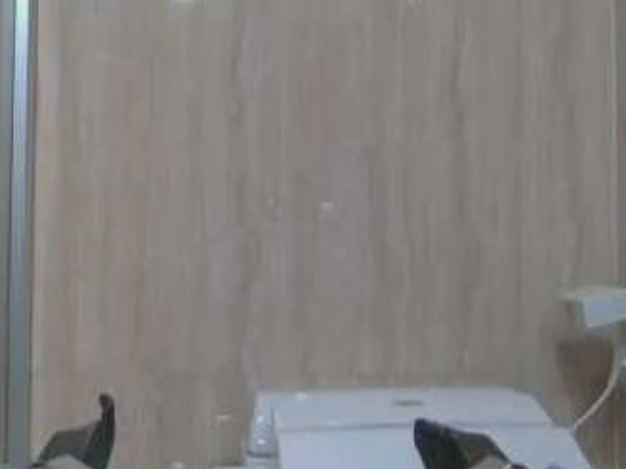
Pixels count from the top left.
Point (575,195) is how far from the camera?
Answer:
1164mm.
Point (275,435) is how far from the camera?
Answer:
803mm.
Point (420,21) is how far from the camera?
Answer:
1158mm.
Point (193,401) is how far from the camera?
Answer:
1039mm.
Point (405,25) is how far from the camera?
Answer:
1153mm.
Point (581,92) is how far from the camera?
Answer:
1184mm.
